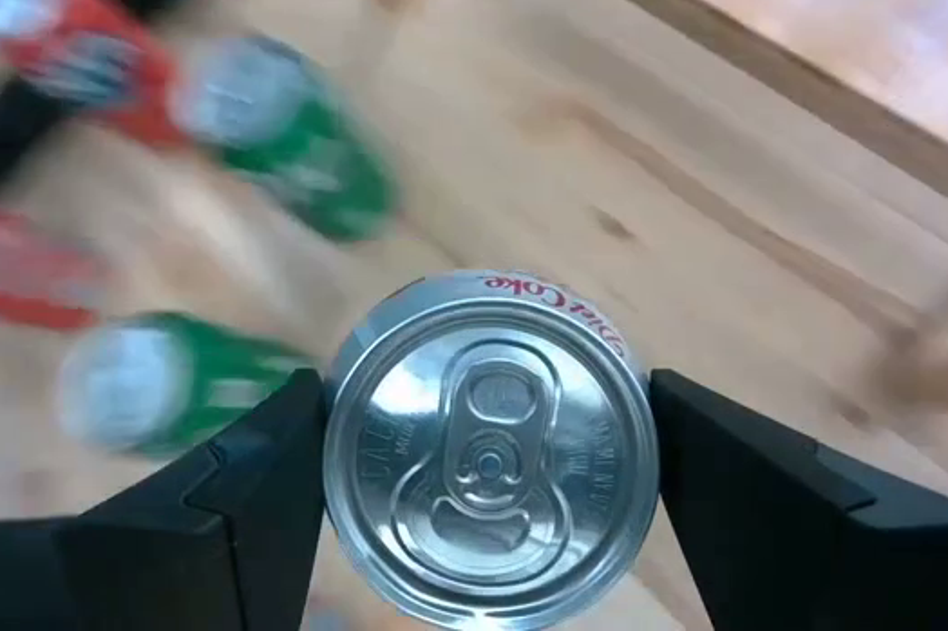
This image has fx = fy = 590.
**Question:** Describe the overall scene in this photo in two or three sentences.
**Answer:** A black two-jawed gripper holds a silver Diet Coke can, seen from above with its pull tab facing the camera. Below it, blurry green cans and some red and black items lie on a light wooden surface.

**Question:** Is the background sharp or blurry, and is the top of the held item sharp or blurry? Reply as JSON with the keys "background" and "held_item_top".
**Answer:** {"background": "blurry", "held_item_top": "sharp"}

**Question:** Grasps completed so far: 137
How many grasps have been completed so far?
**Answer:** So far, 137 grasps have been completed.

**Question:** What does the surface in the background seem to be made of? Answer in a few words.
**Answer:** Light-coloured wood

